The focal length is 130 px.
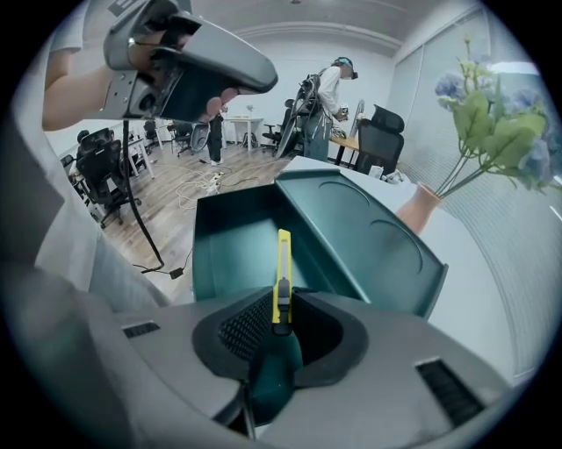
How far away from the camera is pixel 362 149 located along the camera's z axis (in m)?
0.884

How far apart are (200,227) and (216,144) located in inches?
105.54

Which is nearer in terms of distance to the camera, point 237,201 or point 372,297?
point 372,297

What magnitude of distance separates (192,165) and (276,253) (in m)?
3.002

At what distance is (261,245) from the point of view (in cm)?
18.9

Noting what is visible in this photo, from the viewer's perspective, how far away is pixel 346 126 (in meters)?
2.211

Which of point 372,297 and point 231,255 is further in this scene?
point 231,255

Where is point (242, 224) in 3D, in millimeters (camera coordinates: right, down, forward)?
(-64, 3, 213)

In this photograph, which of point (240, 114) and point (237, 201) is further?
point (240, 114)

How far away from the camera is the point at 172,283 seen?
79.4cm

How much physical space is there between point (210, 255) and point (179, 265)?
1.099 meters

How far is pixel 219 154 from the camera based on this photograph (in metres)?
2.244

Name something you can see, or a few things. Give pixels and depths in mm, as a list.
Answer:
- yellow utility knife (282, 263): 127 mm

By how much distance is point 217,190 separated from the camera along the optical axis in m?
1.666

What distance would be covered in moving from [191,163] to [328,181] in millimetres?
3124

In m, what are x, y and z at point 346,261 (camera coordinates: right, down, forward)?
(0.060, 0.036, 0.113)

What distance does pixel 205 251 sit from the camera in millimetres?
149

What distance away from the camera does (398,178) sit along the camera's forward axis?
0.886m
